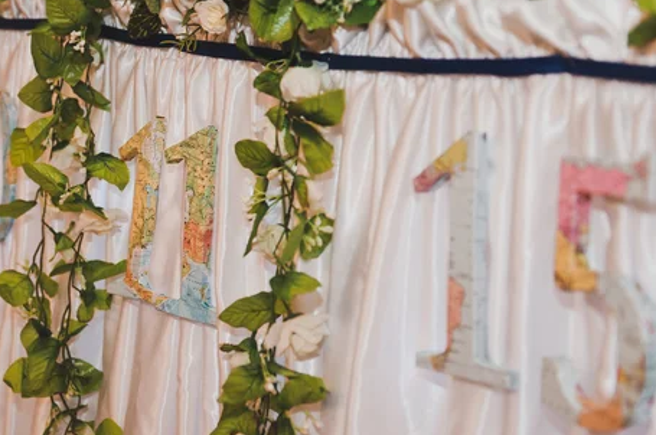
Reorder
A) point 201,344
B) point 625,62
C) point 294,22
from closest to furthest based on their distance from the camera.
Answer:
point 625,62, point 294,22, point 201,344

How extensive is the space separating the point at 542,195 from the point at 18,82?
1.02m

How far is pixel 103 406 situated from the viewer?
1428 millimetres

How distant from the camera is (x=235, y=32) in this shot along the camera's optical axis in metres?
1.23

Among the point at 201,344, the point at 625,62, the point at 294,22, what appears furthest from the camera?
the point at 201,344

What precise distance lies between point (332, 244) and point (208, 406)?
0.34m

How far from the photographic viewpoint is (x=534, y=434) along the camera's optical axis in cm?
98

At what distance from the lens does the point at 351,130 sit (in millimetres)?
1105

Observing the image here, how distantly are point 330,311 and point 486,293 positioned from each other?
237 mm

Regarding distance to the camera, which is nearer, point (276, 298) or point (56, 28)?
point (276, 298)

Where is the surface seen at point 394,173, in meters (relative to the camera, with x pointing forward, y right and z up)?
(1.05, 0.08, 0.05)

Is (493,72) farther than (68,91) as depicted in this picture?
No

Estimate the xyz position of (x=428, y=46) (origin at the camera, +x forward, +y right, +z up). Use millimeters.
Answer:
(1027, 122, 207)

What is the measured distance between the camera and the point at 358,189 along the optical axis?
1113 mm

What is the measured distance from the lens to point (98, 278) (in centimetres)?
137

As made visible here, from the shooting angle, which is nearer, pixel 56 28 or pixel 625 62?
pixel 625 62

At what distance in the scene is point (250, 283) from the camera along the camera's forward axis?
1241 mm

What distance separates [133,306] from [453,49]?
2.28ft

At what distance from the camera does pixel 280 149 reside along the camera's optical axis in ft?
3.72

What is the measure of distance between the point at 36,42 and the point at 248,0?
377 millimetres

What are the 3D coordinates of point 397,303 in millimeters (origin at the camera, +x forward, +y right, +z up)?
(1065, 86, -107)

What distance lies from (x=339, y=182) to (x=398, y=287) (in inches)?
6.4

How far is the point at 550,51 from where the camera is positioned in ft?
3.06
